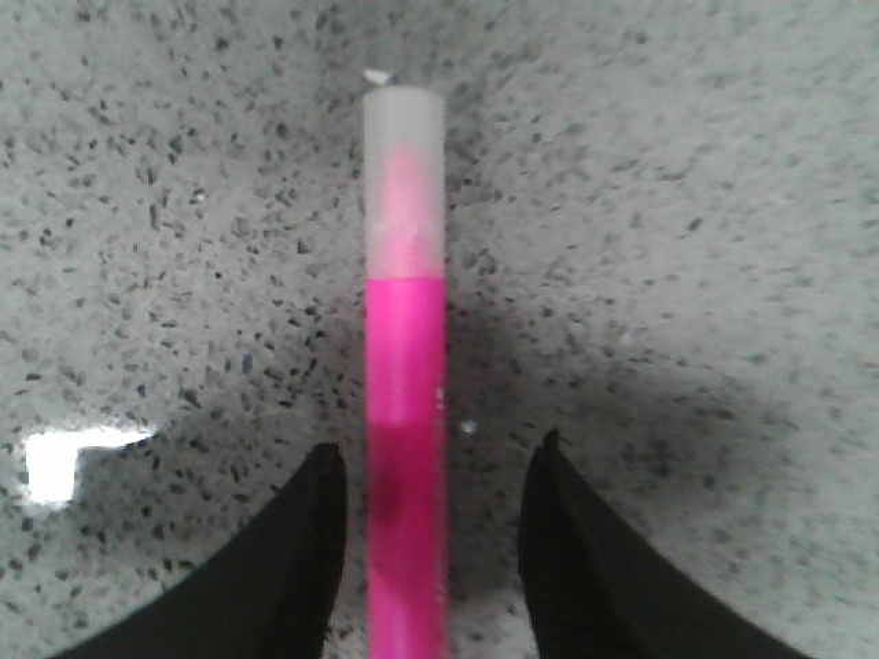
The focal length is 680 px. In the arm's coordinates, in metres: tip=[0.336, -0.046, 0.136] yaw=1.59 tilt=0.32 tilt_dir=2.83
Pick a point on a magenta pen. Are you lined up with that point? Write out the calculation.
Magenta pen: pixel (405, 413)
Where the gripper would land: (437, 491)
Error right in the image ~ -0.006 m
Error up in the image ~ 0.013 m
Image right, in the arm's axes = (cos(yaw), sin(yaw)) = (cos(1.59), sin(1.59)) = (-0.019, 1.000)
Image up, in the arm's axes = (-sin(yaw), cos(yaw)) = (-1.000, -0.019)
Move = error right * image right + error up * image up = -0.006 * (-0.019, 1.000) + 0.013 * (-1.000, -0.019) = (-0.013, -0.006) m
Goal = tip + move = (0.336, -0.046) + (-0.013, -0.006) = (0.323, -0.052) m
Length of the move = sqrt((-0.013)**2 + (-0.006)**2) = 0.014 m
Lined up (within 0.02 m)? 0.014 < 0.02, so yes
